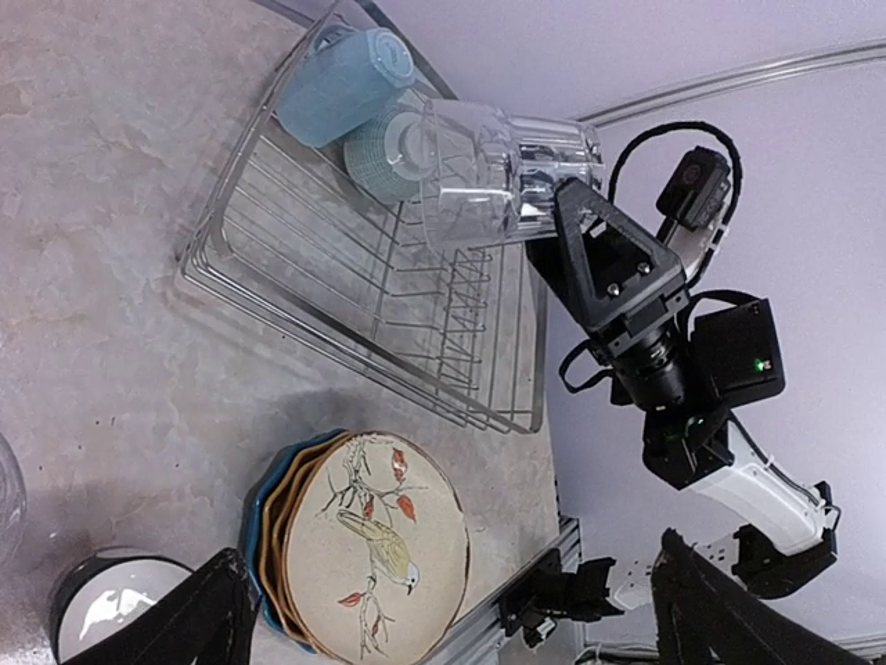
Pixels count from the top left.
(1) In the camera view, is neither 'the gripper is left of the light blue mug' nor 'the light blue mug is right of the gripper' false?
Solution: no
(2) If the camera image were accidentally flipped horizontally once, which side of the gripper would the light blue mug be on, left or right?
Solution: right
